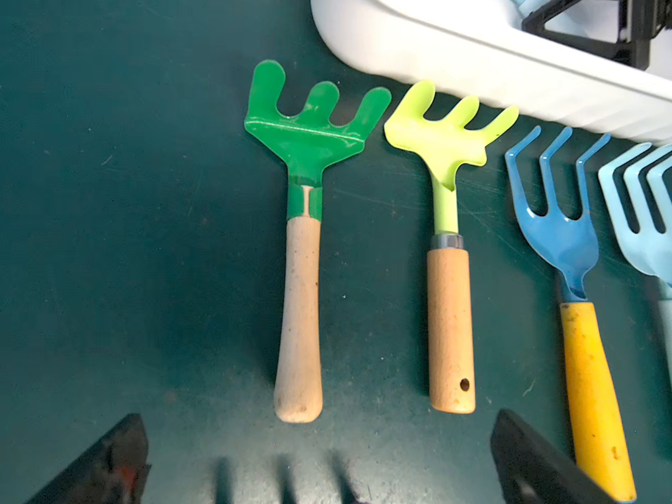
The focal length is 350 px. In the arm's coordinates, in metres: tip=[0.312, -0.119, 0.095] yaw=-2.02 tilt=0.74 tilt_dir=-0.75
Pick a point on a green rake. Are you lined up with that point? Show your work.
Green rake: at (301, 153)
Where the gripper would land, going straight down: (285, 363)
Gap right in the image ≈ 0.010 m
Gap up in the image ≈ 0.099 m
Image right, in the arm's axes = (cos(yaw), sin(yaw)) = (cos(-2.02), sin(-2.02)) = (-0.434, -0.901)
Image up, in the arm's axes = (-sin(yaw), cos(yaw)) = (0.901, -0.434)
Move = gap right * image right + gap up * image up = 0.010 * (-0.434, -0.901) + 0.099 * (0.901, -0.434) = (0.085, -0.052) m
Goal = tip + move = (0.312, -0.119) + (0.085, -0.052) = (0.397, -0.171) m
Length of the move = sqrt(0.085^2 + (-0.052)^2) = 0.100 m
Lined up (within 0.02 m)? 0.100 >= 0.02, so no
